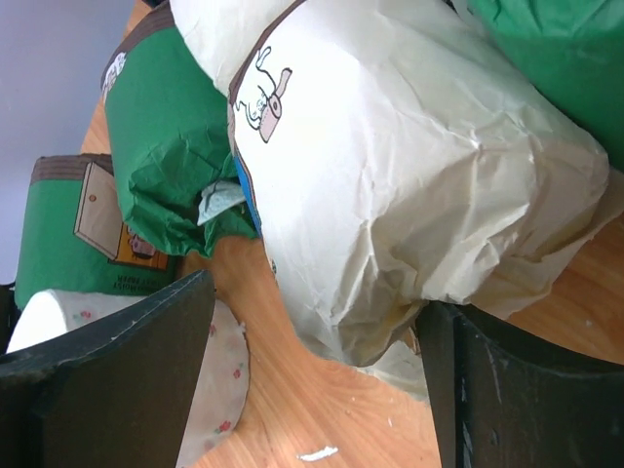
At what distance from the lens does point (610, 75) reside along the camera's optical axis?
0.274 feet

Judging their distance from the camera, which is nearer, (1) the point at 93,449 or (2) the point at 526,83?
(1) the point at 93,449

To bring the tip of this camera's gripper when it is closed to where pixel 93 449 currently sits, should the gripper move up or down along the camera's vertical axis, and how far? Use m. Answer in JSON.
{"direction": "down", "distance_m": 0.022}

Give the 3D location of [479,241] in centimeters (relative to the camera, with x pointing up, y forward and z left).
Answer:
(-0.2, 10.3, -4.2)

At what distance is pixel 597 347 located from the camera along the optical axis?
0.520 ft

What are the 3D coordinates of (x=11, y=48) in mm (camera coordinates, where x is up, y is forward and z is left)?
(243, 557, 393)

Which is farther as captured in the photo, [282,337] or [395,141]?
[282,337]

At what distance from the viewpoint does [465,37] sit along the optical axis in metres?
0.12

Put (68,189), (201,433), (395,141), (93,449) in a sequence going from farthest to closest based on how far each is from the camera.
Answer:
(68,189) → (201,433) → (395,141) → (93,449)

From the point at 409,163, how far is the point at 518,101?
3.2cm

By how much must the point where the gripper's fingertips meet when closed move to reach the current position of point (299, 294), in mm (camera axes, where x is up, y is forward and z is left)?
(-2, -19, 4)

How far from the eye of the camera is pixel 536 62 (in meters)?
0.09

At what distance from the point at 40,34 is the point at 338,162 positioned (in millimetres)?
633

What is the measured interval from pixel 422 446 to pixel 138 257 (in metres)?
0.24

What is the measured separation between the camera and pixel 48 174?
32.0cm

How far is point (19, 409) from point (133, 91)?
0.750ft

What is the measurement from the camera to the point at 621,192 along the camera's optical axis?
5.09 inches

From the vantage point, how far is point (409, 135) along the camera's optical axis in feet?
0.34

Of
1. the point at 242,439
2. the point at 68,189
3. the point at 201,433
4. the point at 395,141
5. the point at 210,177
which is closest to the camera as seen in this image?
the point at 395,141

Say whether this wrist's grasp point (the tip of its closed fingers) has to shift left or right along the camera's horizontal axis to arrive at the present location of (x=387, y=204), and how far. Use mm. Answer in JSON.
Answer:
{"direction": "right", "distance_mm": 18}

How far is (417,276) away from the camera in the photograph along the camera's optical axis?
112mm

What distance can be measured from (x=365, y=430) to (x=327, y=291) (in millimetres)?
139

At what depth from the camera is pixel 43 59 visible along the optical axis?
0.58 metres

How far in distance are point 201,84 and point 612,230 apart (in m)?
0.21

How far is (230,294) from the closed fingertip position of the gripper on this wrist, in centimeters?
18.3

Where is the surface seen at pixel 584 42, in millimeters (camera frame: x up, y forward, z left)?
(37, 77, -52)

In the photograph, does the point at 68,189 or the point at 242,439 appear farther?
the point at 68,189
